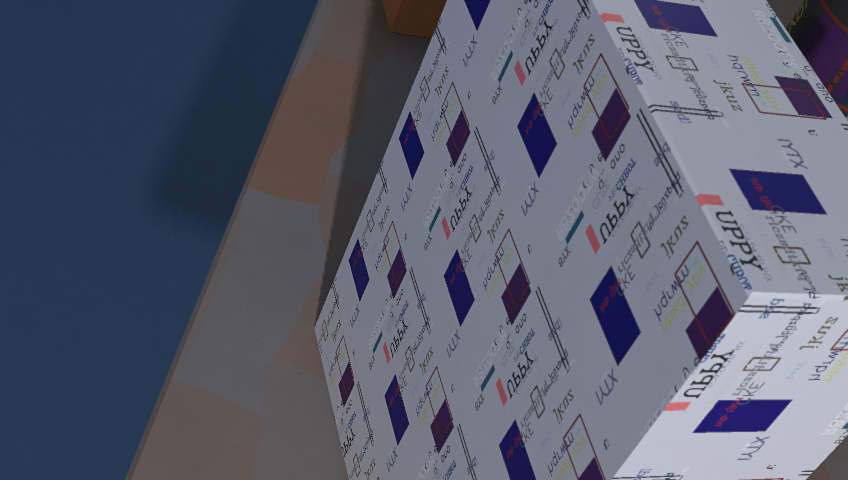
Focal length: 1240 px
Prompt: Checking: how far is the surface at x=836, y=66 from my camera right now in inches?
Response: 23.2

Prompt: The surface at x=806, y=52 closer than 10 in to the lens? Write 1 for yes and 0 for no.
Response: 0

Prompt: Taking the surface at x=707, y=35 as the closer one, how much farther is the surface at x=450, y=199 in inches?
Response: 2.6

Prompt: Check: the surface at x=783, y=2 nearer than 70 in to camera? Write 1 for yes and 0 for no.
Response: 1

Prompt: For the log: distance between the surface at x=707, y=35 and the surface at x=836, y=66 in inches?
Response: 12.5

